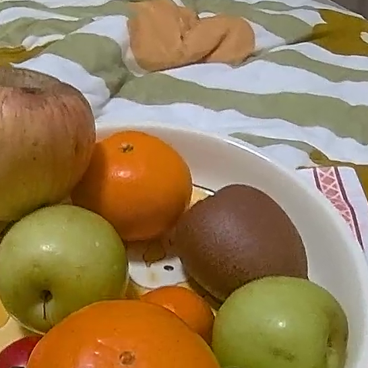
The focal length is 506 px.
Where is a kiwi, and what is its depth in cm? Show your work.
Pixel: (239, 240)
Endpoints: (194, 282), (287, 213)
Size in the image = sqrt((287 - 194)**2 + (282 - 213)**2) = 116 px
Physical size ~ 5.3 cm
Depth = focal length * physical size / size in the image = 506 * 5.3 / 116 = 23.1 cm
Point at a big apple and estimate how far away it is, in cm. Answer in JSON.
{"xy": [11, 143], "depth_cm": 18.8}
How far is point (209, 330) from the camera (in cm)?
19.0
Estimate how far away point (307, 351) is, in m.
0.16
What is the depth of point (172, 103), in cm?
69.7
